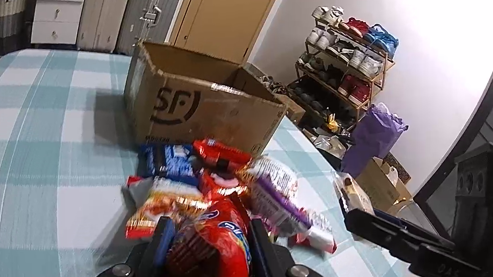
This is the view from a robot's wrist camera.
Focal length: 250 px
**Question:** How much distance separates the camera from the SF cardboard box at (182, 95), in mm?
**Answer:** about 271mm

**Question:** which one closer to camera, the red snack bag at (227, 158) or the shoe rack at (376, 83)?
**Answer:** the red snack bag

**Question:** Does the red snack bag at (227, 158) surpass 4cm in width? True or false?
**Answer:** false

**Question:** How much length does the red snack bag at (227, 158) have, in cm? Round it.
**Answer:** about 6cm

